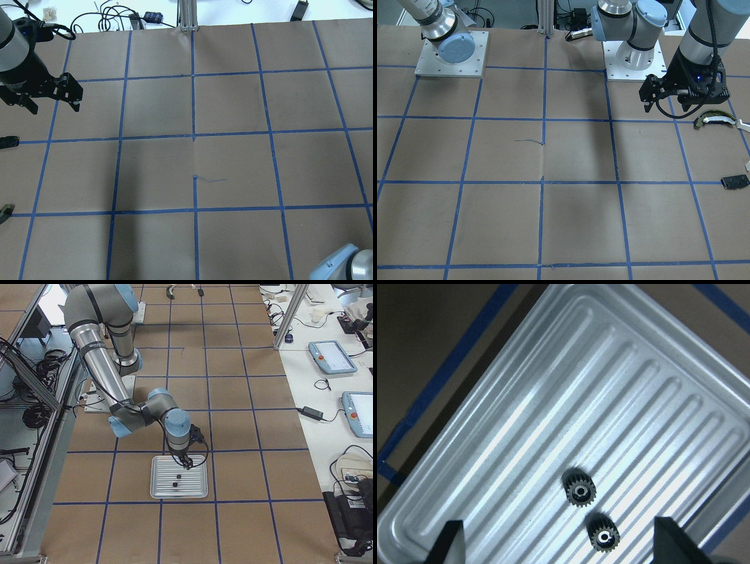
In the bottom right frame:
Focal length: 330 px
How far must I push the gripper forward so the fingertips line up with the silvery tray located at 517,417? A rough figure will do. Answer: 8 centimeters
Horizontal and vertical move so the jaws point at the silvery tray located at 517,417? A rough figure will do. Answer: left 2 centimeters / up 4 centimeters
